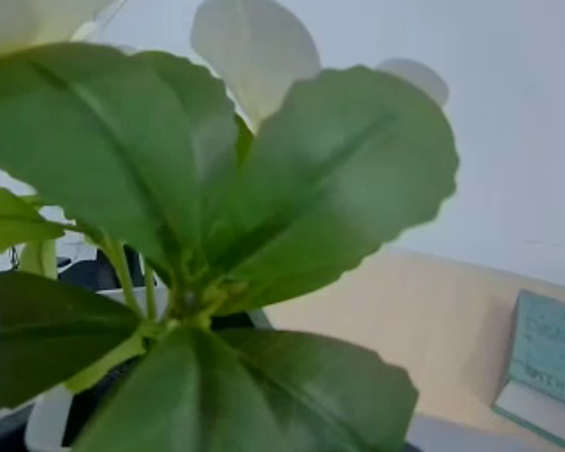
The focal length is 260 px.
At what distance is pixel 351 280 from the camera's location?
44.6 centimetres

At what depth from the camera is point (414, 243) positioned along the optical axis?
69.3 centimetres

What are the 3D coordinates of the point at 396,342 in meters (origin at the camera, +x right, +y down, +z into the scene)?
(0.128, 0.117, 0.280)

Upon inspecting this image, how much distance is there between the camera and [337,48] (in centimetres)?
72.4

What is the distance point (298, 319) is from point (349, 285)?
142mm

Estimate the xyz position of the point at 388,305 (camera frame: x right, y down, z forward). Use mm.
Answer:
(146, 101, 365)

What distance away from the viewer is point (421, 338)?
0.287 metres

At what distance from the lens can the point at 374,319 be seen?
32.4 cm

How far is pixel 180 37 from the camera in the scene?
39.82 inches

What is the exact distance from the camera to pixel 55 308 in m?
0.061

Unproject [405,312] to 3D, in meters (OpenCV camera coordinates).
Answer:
(0.164, 0.105, 0.348)

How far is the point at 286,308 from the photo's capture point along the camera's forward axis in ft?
1.086

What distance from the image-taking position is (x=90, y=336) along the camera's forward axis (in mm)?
62
